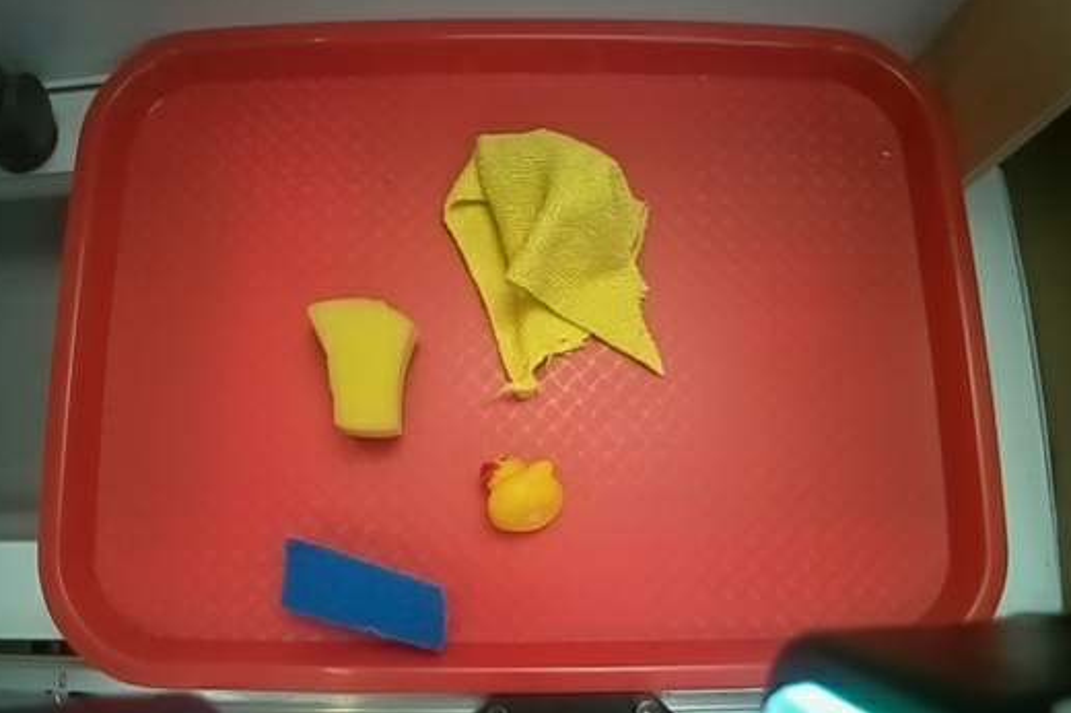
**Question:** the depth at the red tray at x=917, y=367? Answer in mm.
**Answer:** 306 mm.

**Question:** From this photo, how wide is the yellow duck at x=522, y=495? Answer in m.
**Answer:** Something like 0.032 m.

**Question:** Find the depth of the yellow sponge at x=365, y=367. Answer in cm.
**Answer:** About 28.3 cm from the camera.

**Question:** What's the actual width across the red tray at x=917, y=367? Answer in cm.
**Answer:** 40.9 cm

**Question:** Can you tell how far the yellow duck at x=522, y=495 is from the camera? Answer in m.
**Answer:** It's 0.279 m away.

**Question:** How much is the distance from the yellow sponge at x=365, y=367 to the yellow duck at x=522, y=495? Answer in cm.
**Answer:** That's roughly 8.4 cm.

